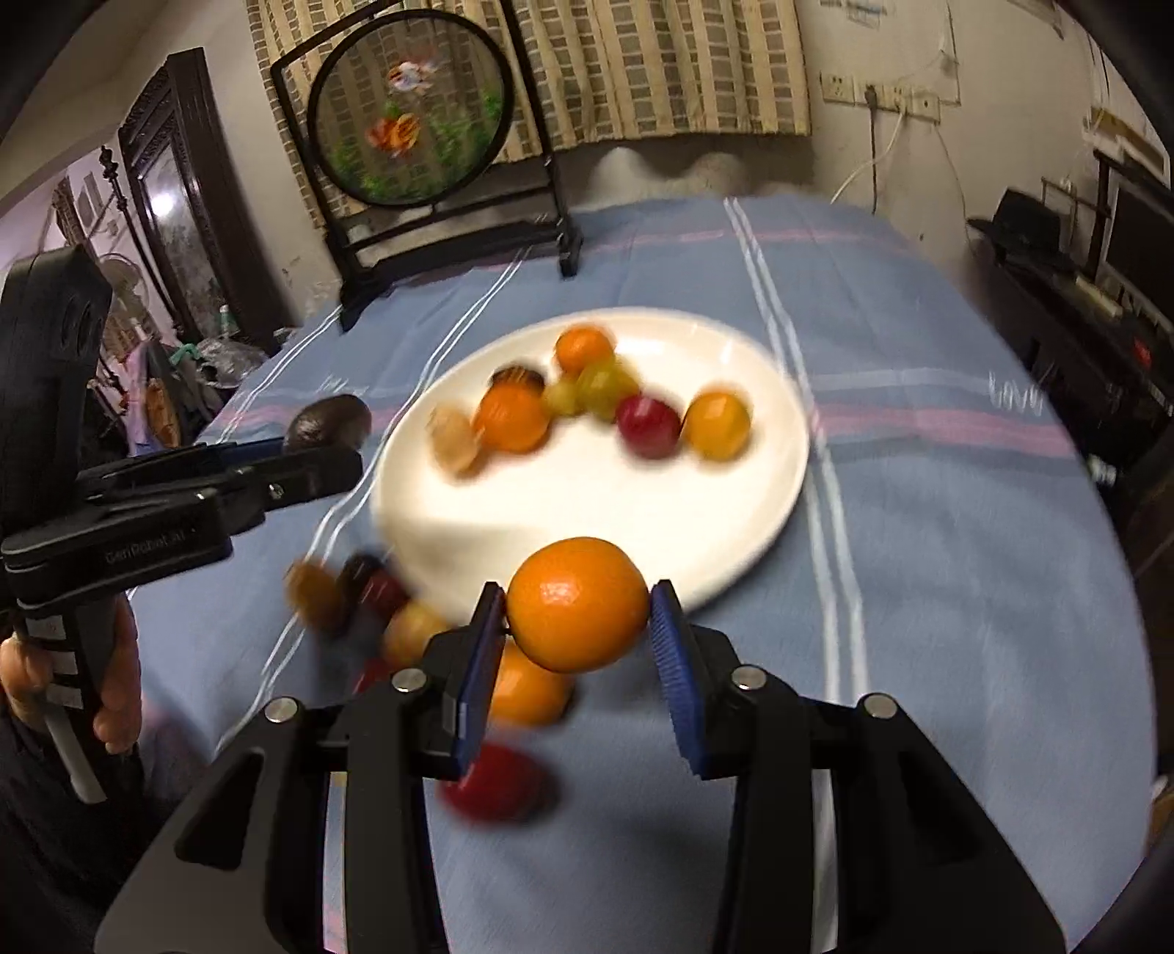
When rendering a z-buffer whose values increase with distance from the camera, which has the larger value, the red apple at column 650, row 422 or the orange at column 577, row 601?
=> The red apple.
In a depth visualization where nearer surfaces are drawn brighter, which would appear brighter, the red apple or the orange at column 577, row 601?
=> The orange.
